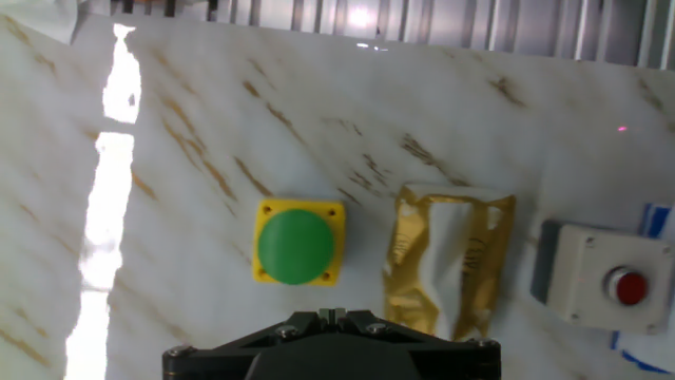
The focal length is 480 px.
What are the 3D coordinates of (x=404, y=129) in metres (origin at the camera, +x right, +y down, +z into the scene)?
(0.060, -0.053, 0.449)

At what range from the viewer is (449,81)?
0.446 meters

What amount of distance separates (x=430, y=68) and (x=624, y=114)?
0.184 m

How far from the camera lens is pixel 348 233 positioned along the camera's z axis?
45.5 cm

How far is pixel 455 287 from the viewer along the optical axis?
1.231ft

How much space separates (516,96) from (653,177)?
5.84 inches

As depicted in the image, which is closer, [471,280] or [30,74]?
[471,280]

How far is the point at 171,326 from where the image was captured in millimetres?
465

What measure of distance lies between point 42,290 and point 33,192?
0.315ft

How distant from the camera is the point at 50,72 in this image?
1.493 feet

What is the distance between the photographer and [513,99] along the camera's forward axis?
1.461 ft

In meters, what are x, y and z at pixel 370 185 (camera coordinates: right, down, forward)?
(0.029, 0.000, 0.453)

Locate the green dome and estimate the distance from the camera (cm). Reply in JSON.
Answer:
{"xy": [297, 245], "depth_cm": 36.7}

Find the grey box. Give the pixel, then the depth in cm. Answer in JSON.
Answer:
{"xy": [596, 277], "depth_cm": 36.8}

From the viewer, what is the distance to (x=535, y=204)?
450mm

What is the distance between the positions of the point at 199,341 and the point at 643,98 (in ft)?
1.567

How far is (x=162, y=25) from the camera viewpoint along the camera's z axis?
45.1cm

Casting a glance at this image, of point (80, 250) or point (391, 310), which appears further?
point (80, 250)

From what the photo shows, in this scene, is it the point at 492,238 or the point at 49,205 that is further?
the point at 49,205
